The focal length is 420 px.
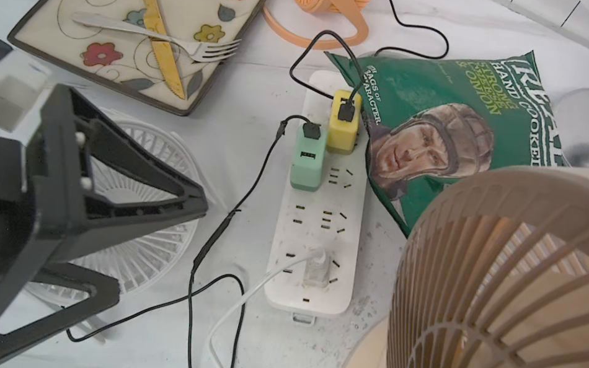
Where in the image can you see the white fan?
[149, 254]

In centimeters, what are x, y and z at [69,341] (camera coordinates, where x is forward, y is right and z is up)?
(36.8, -17.4, -11.5)

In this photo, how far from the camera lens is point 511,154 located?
338mm

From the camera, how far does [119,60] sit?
0.46 metres

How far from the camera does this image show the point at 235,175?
42.5cm

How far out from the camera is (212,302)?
379mm

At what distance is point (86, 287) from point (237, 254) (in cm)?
17.0

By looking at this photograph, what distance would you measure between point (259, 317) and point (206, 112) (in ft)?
0.67

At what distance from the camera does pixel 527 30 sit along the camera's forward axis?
1.655ft

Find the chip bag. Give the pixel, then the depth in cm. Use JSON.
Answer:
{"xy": [441, 124], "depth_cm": 34.9}

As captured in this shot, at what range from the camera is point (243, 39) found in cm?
49.5

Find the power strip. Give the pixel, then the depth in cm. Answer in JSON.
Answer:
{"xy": [317, 226], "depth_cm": 37.5}

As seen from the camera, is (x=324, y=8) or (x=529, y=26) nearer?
(x=324, y=8)

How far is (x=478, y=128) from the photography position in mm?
344

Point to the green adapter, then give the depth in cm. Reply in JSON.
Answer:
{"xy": [307, 164], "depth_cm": 35.1}

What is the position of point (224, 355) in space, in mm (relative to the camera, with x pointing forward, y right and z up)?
(362, -54, -130)

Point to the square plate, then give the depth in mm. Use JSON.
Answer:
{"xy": [53, 21], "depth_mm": 483}

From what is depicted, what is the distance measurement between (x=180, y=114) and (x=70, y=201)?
271 millimetres

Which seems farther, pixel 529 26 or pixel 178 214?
pixel 529 26

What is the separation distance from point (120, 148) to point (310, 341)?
0.23 metres

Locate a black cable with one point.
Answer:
[214,238]

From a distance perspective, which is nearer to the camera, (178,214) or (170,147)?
(178,214)

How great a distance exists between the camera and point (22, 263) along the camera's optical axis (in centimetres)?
17.9
